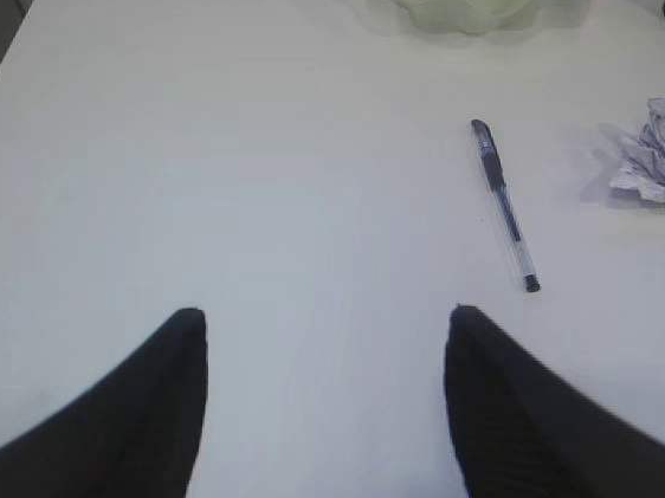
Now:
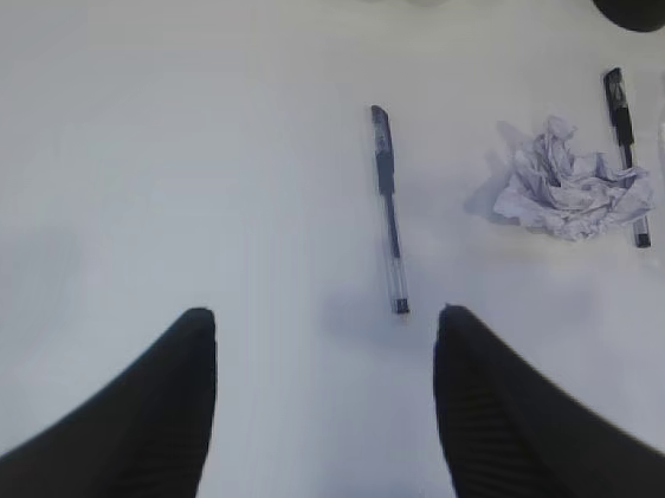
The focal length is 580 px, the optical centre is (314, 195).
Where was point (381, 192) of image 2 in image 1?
[492, 188]
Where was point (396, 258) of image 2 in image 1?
[518, 241]
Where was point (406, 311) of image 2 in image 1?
[536, 287]
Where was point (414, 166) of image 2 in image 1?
[521, 166]
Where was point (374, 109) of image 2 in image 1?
[474, 123]
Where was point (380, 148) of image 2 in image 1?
[484, 152]
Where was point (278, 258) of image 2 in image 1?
[399, 248]
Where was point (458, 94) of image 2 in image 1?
[553, 106]
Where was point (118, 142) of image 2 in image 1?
[250, 167]
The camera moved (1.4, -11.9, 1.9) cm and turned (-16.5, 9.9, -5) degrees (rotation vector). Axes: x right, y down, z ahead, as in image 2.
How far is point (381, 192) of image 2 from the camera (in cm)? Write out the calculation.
In image 1: (492, 188)
Lens distortion: small
With the camera's turn undone = (492, 188) rotated by (16.5, -9.9, 5) degrees = (399, 31)
Shift in y = 31 − 192 = -161 px
Pixels from centre = 31 − 195 = -164 px
Depth = (focal length × move down − pixels from centre × move ahead) / shift = (580 × (-11.9) − (-164) × 1.9) / (-161) = (-6902 − (-311.6)) / (-161) = -6590.4 / (-161) = 40.9 cm
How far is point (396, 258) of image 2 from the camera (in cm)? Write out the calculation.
In image 1: (518, 241)
Lens distortion: small
With the camera's turn undone = (518, 241) rotated by (16.5, -9.9, 5) degrees = (415, 87)
Shift in y = 87 − 258 = -171 px
Pixels from centre = 87 − 195 = -108 px
Depth = (focal length × move down − pixels from centre × move ahead) / shift = (580 × (-11.9) − (-108) × 1.9) / (-171) = (-6902 − (-205.2)) / (-171) = -6696.8 / (-171) = 39.2 cm
